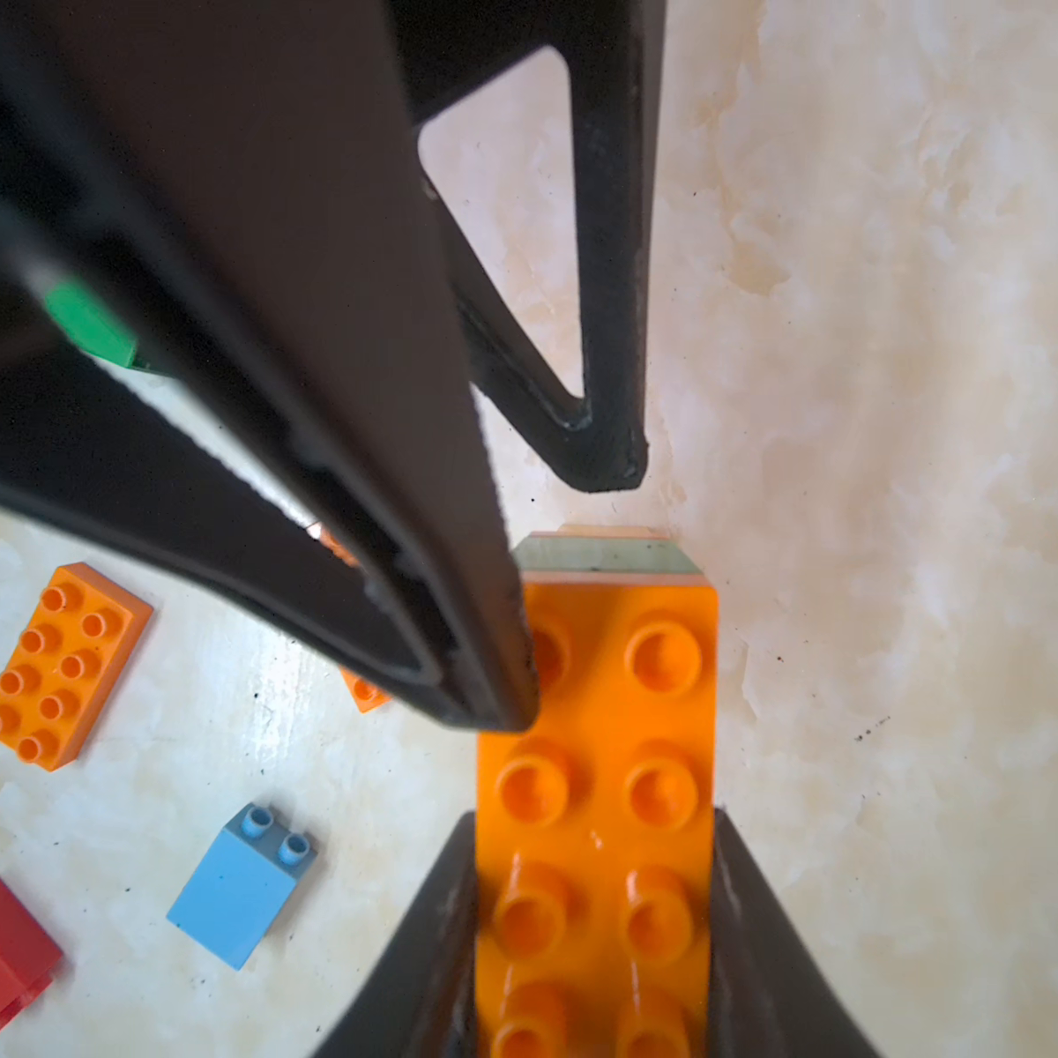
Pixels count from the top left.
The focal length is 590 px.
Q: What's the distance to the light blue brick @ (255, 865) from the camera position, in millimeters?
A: Approximately 208 millimeters.
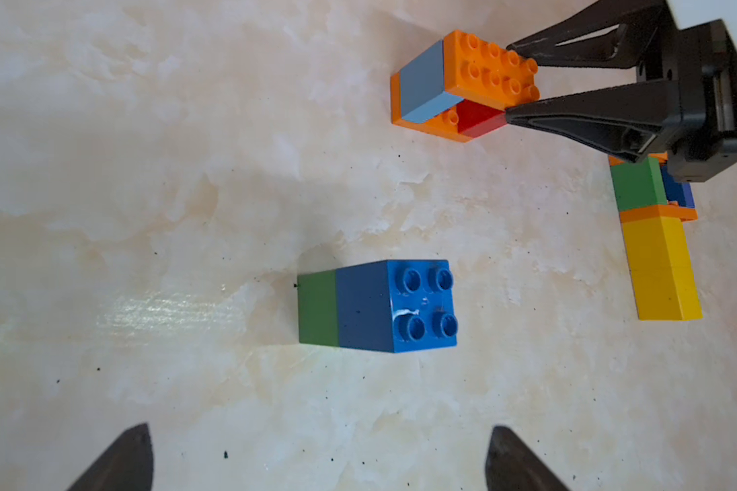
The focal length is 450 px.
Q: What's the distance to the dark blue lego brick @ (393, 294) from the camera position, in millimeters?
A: Approximately 167 millimeters.
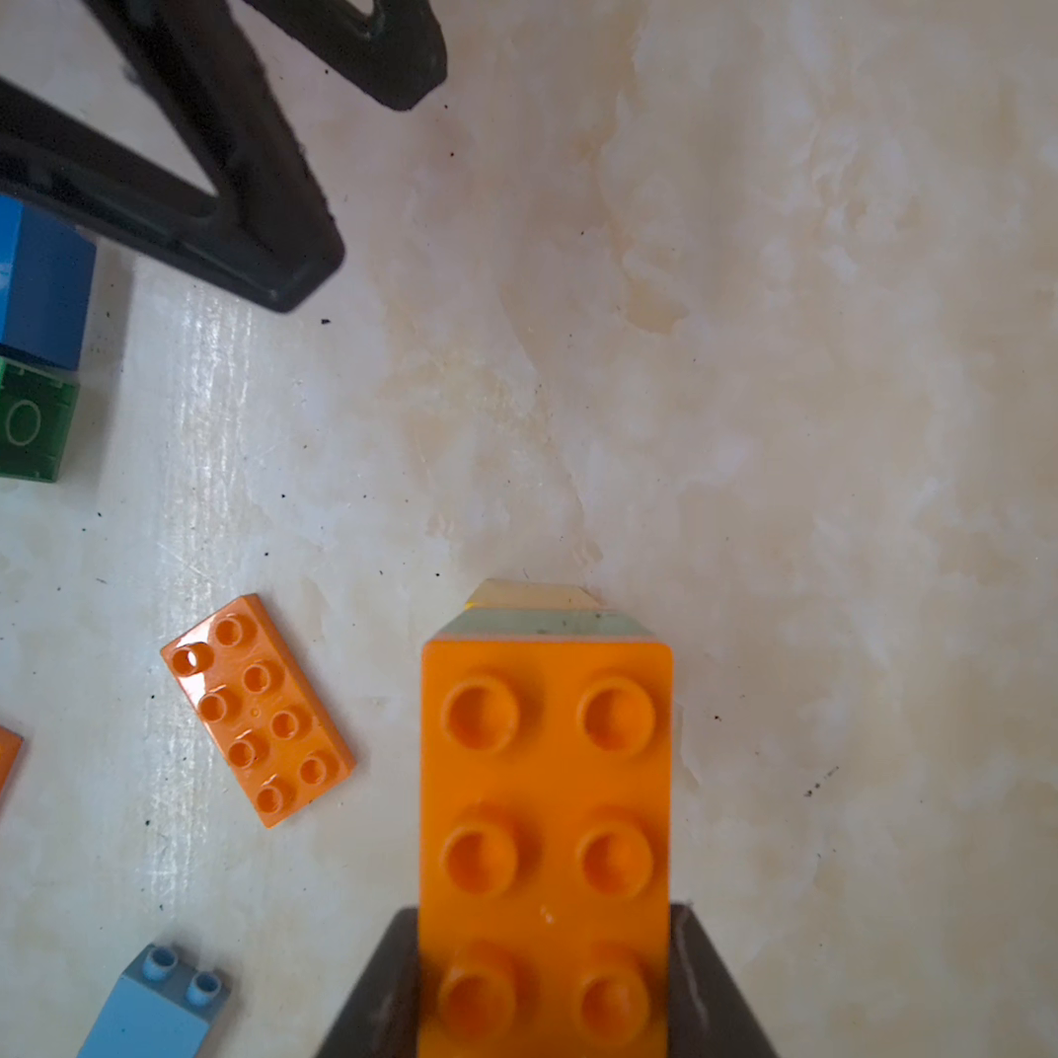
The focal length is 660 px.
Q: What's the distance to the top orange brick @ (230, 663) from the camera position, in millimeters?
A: Approximately 212 millimeters.
